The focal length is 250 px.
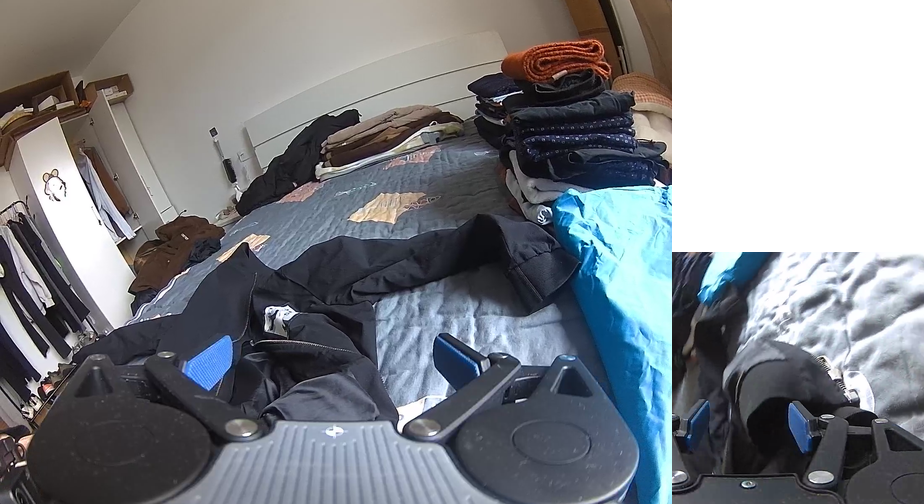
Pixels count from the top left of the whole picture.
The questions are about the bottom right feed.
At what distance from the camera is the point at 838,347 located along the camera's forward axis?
272 mm

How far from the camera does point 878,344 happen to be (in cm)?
22.8

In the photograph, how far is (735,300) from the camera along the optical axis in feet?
1.573

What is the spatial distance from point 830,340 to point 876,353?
0.071 meters

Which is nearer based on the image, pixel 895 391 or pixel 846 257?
pixel 895 391

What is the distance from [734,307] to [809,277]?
209 mm

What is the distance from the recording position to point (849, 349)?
10.14 inches

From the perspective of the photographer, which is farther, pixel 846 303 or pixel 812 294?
pixel 812 294

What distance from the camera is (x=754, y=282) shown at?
1.578ft

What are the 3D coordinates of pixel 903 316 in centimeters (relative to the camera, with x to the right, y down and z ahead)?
(9.7, -5.2, 20.7)

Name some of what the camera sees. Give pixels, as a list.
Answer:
- zip (837, 374)
- black cuff (775, 389)

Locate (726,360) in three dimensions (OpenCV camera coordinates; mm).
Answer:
(-162, -37, 554)

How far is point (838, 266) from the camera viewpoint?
0.926ft

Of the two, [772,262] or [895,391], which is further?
[772,262]

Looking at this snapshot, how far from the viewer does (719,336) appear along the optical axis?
0.538 m

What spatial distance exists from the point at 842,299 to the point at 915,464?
0.236m

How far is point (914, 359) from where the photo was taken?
0.194m

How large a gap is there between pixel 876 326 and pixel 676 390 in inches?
53.85
